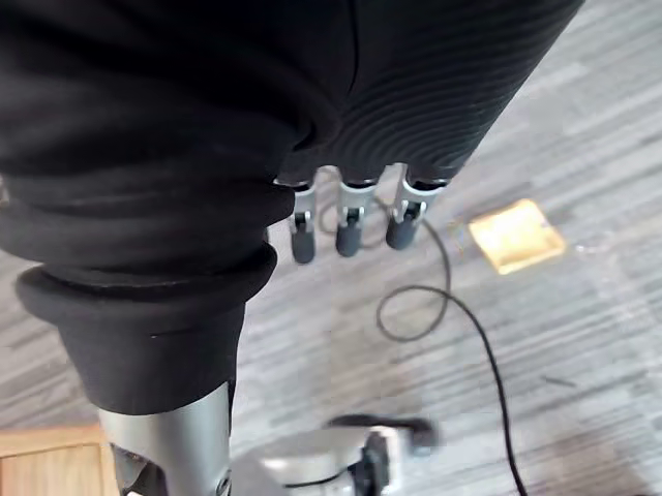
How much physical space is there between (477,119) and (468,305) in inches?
23.95

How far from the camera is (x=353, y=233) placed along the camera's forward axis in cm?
18.9

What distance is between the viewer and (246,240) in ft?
0.206

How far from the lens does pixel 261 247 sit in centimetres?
7.1

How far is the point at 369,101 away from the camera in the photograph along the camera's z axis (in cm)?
7.3

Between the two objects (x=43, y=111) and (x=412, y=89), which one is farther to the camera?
(x=412, y=89)

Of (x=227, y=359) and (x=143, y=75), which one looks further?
(x=227, y=359)

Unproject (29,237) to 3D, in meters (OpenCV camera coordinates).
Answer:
(-0.048, -0.004, 0.051)

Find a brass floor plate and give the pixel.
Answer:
[516, 235]

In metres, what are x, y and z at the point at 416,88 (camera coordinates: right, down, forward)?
(0.020, -0.038, 0.069)

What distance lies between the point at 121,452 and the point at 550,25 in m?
0.138

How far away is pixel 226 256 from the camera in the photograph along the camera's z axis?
0.062 metres

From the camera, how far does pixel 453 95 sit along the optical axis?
0.071 metres

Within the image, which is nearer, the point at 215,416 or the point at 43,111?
the point at 43,111

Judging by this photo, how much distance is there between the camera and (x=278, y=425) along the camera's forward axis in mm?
621

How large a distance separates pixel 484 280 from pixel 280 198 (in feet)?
2.150

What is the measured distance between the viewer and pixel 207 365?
0.073 meters

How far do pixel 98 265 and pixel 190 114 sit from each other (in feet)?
0.098
